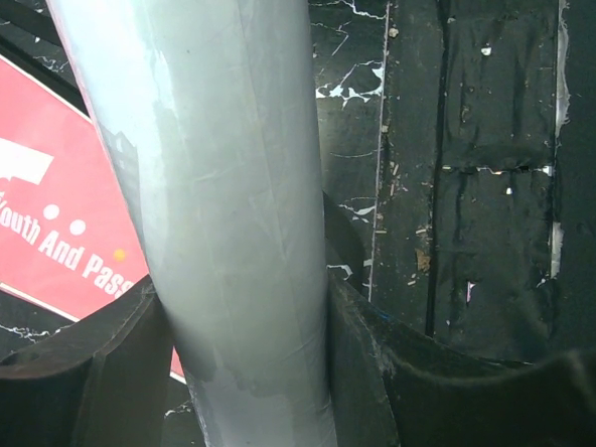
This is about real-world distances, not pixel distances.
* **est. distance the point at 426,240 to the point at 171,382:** 19.1 cm
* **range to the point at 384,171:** 28.8 cm
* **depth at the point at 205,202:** 9.1 cm
